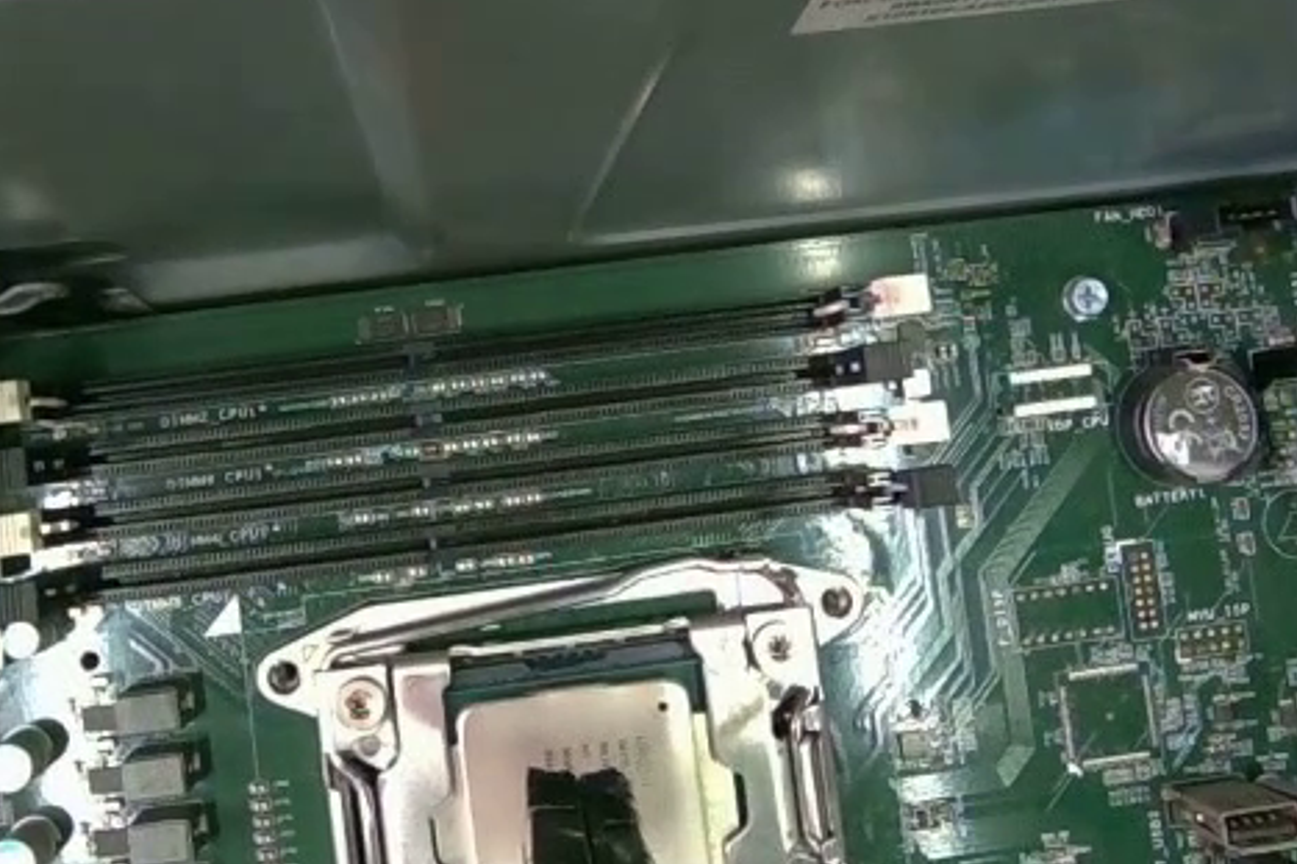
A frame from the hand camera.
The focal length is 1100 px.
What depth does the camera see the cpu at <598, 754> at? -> Around 0.18 m
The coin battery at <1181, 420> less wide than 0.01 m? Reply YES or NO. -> NO
